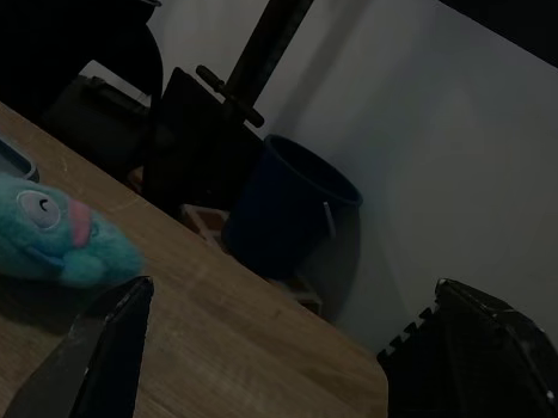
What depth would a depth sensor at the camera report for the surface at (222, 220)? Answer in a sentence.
The surface at (222, 220) sits about 1.334 metres away.
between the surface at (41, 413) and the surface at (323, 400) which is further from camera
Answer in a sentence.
That would be the surface at (323, 400).
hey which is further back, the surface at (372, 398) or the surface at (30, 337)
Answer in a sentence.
The surface at (372, 398) is the more distant one.
